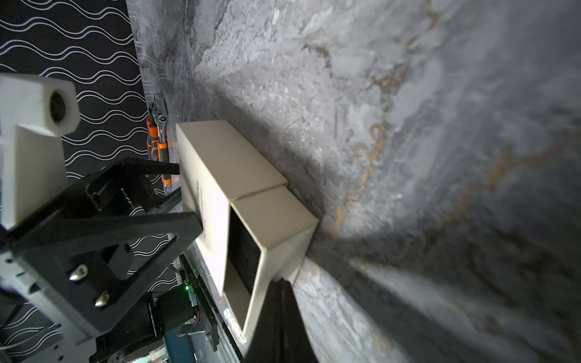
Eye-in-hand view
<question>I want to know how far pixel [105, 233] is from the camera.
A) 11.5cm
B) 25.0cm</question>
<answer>A</answer>
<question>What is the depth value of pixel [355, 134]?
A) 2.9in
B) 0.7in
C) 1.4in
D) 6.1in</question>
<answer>A</answer>
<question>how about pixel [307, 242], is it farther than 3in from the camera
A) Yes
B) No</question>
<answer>A</answer>
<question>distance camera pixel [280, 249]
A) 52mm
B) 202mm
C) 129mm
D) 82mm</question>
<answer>D</answer>
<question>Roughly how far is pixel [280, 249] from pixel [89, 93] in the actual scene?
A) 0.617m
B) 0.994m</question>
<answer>A</answer>
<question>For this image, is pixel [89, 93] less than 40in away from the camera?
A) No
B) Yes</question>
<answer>B</answer>
